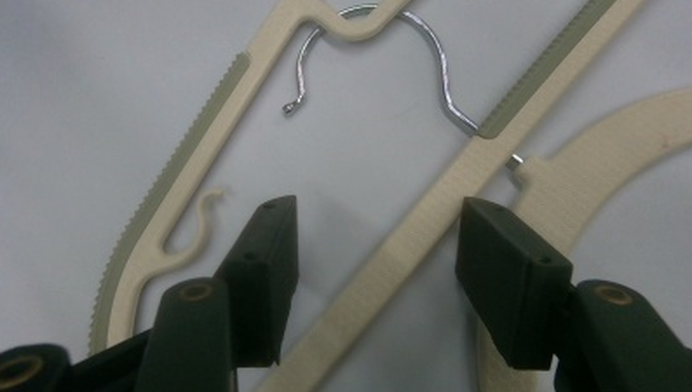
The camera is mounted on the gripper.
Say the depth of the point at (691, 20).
117 millimeters.
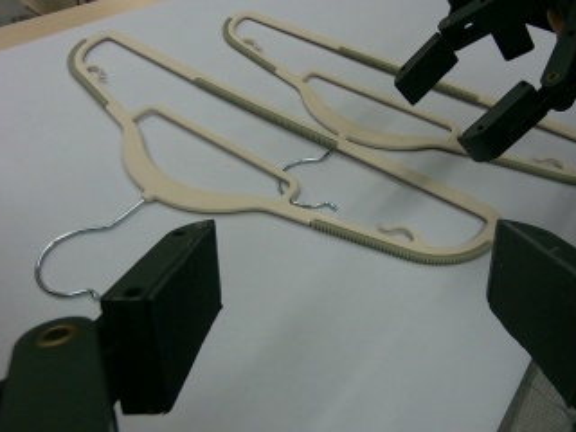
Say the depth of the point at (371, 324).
215 millimeters.
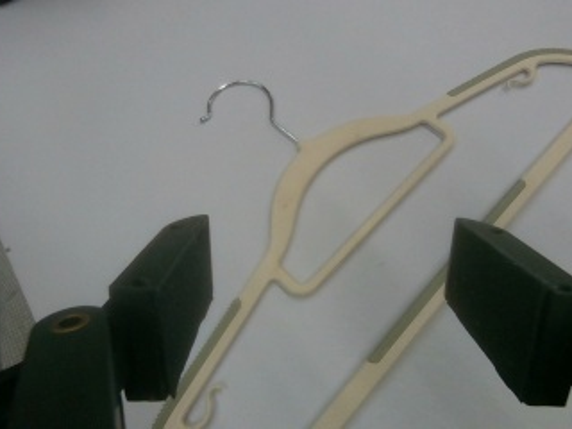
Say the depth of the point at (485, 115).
268 millimeters.
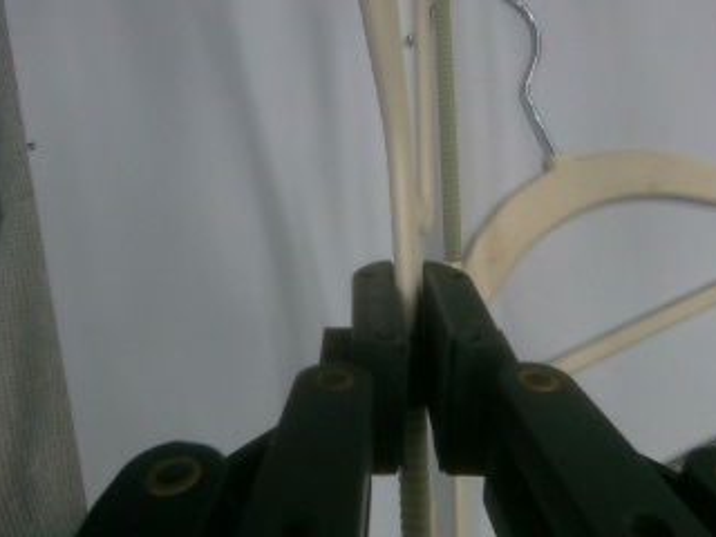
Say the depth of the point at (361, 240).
179 millimeters.
